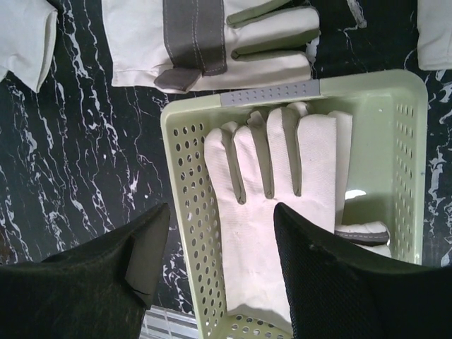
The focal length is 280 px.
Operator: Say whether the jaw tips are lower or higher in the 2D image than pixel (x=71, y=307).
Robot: higher
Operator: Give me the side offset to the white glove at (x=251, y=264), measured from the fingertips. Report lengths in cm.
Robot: 3.3 centimeters right
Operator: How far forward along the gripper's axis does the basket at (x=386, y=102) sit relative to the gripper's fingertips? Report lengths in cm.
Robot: 13.0 centimeters
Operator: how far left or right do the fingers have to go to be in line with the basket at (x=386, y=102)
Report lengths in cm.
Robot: 14.8 centimeters right
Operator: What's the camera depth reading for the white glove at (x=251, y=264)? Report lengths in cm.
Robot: 34.0 centimeters
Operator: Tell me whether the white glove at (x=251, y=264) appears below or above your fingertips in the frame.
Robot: below
